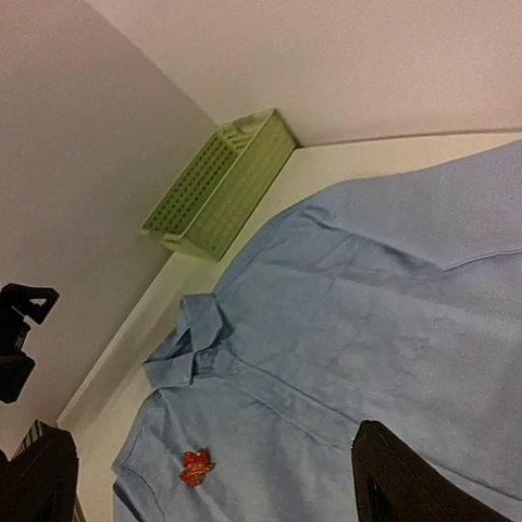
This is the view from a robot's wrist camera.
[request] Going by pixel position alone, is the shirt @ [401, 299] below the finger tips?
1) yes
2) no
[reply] 2
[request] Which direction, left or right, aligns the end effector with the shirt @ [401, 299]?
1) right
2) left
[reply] 1
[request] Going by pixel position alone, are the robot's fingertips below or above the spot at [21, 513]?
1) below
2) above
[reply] 2
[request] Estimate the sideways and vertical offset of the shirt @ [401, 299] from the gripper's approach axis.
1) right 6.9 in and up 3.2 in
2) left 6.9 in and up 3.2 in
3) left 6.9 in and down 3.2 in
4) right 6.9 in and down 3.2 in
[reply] 4
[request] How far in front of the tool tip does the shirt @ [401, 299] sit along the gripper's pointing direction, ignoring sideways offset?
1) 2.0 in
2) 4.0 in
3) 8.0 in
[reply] 3
